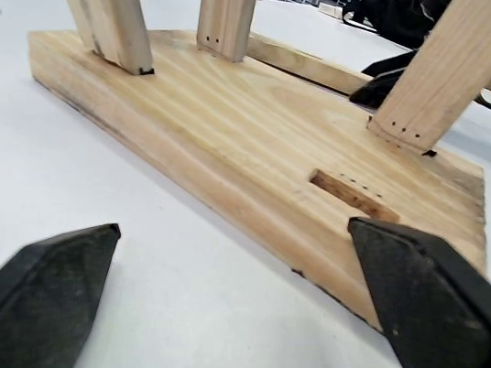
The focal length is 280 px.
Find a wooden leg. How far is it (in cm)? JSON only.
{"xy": [449, 70], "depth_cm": 16.6}
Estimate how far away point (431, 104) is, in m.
0.18
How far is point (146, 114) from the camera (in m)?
0.14
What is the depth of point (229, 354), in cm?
9.1
